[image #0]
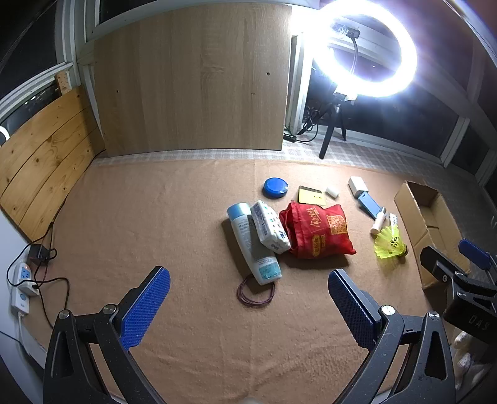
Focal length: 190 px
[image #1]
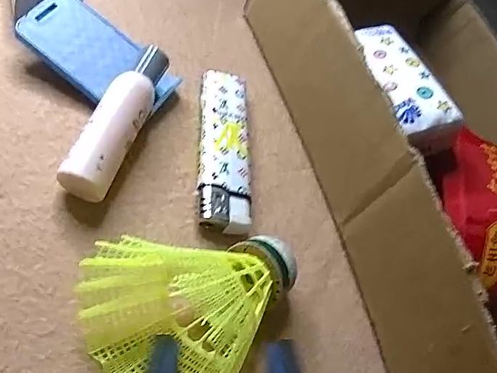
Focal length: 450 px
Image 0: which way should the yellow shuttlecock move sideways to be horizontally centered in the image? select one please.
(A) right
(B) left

B

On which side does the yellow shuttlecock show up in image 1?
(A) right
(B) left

B

